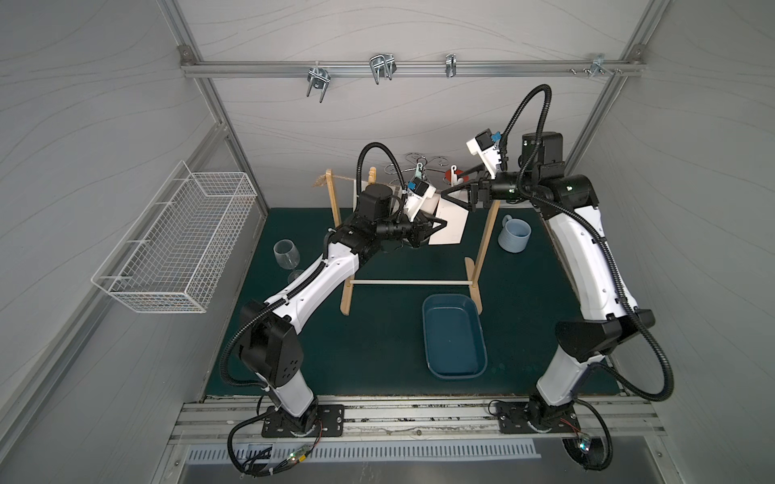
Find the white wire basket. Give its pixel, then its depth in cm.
(180, 259), 69.0 cm
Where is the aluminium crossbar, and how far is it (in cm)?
(600, 67), 78.3 cm
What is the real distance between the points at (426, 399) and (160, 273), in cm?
72.2
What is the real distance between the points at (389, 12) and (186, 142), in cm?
63.3
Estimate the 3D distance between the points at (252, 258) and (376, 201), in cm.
69.6
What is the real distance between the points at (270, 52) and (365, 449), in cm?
105.8
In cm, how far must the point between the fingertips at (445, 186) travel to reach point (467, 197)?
8.7
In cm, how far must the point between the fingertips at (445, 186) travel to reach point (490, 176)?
11.0
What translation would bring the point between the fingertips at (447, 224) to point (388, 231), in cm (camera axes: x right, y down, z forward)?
-14.3, 1.7, -7.0
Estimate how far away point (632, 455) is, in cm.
71.0
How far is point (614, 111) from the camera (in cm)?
91.9
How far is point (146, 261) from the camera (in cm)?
62.8
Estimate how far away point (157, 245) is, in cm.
65.7
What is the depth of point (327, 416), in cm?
74.8
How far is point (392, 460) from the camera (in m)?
0.701
